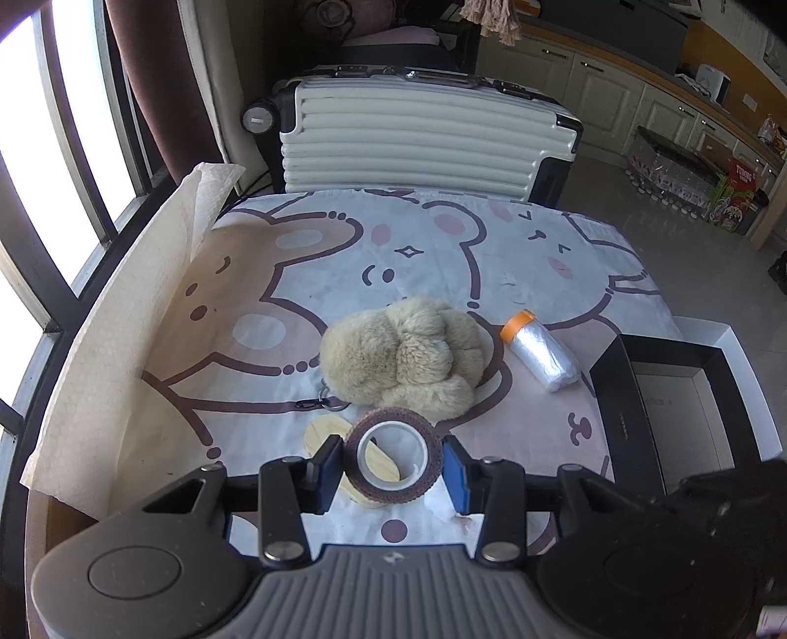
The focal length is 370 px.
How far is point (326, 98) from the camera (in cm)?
42.4
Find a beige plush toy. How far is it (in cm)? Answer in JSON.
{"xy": [411, 353], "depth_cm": 30.1}
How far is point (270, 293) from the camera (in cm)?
42.1
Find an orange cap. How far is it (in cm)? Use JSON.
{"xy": [523, 318], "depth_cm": 36.4}
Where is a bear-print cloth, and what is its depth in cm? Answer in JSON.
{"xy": [283, 267], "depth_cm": 45.0}
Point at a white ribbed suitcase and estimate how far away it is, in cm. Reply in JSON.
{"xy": [359, 127], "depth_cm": 46.7}
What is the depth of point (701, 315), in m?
0.733
